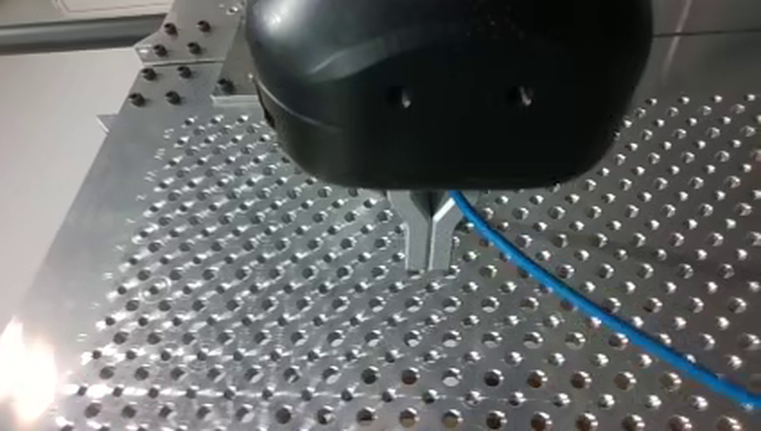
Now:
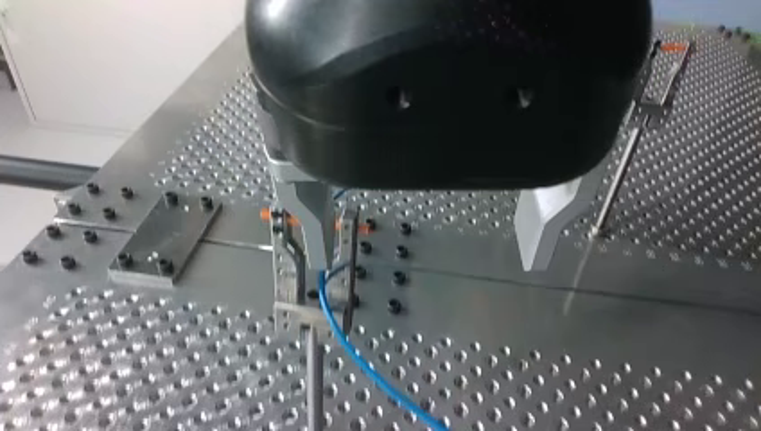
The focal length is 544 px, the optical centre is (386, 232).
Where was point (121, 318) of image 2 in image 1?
[239, 136]
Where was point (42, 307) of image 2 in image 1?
[164, 139]
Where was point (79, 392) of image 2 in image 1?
[225, 200]
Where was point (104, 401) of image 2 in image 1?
[249, 204]
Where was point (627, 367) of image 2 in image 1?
[750, 98]
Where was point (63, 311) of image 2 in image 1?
[185, 139]
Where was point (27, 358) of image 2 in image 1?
[168, 181]
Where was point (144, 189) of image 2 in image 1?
[219, 19]
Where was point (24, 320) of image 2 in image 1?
[153, 152]
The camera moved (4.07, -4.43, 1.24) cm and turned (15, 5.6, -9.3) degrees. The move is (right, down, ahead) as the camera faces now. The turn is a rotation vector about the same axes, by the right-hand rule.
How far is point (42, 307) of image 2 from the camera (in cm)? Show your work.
In image 1: (164, 139)
Lens distortion: small
With the camera's turn undone = (164, 139) rotated by (-15, -5.6, 9.3) degrees = (111, 241)
Parallax in x = 111 − 42 = 69 px
Pixels from centre = 111 − 386 = -275 px
Depth = (focal length × move right − pixels from centre × move ahead) ÷ parallax = (544 × 4.07 − (-275) × 1.24) ÷ 69 = (2214.08 − (-341)) ÷ 69 = 2555.08 ÷ 69 = 37.0 cm
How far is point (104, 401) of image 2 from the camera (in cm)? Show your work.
In image 1: (249, 204)
Lens distortion: small
With the camera's turn undone = (249, 204) rotated by (-15, -5.6, 9.3) degrees = (183, 321)
Parallax in y = 321 − 401 = -80 px
Pixels from centre = 321 − 232 = 89 px
Depth = (focal length × move down − pixels from centre × move ahead) ÷ parallax = (544 × (-4.43) − 89 × 1.24) ÷ (-80) = (-2409.92 − 110.36) ÷ (-80) = -2520.28 ÷ (-80) = 31.5 cm
